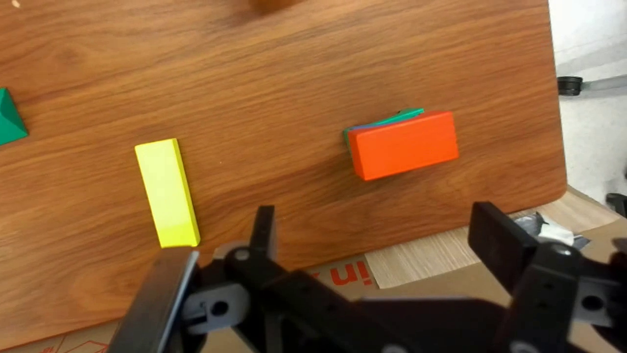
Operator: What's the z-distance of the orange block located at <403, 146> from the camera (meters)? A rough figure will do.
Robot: 0.25
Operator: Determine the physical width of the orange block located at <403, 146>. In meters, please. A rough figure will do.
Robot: 0.03
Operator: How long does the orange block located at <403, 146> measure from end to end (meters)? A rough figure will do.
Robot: 0.07
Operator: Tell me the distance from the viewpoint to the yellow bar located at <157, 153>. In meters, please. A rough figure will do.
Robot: 0.28
